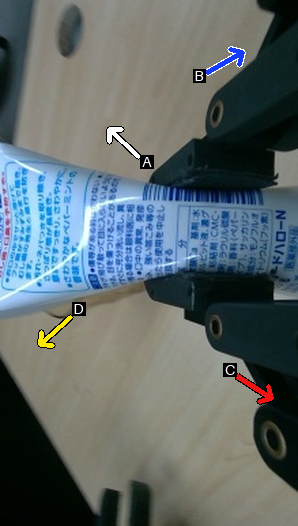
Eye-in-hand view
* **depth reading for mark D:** 47 cm
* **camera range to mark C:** 6 cm
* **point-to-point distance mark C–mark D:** 46 cm
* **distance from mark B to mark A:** 15 cm
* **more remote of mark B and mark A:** mark A
